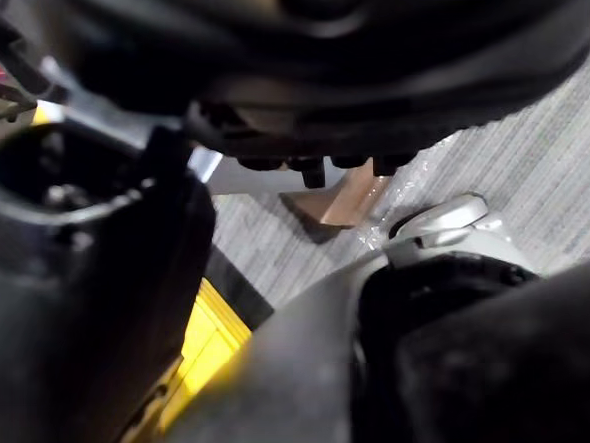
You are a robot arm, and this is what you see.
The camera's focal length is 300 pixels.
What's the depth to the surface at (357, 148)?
2.7 inches
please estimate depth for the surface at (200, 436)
2.4 inches
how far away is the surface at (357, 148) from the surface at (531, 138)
26.3 inches
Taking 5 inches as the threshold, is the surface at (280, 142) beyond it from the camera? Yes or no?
no
